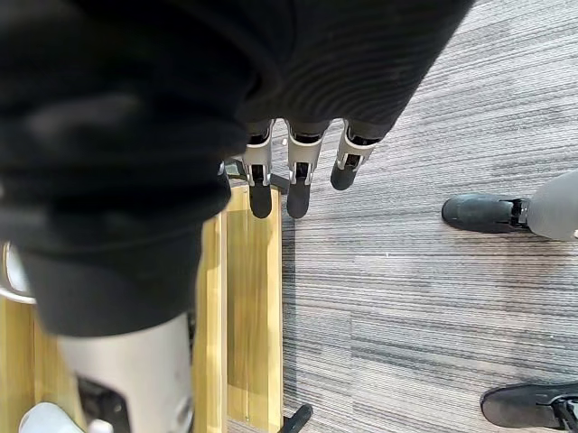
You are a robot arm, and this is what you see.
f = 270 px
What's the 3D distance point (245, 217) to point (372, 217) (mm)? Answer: 285
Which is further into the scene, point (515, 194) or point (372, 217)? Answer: point (372, 217)
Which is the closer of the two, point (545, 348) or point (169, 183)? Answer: point (169, 183)
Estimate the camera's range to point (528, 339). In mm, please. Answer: 446
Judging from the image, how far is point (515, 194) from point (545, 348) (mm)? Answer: 257
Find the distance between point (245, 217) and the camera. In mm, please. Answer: 638
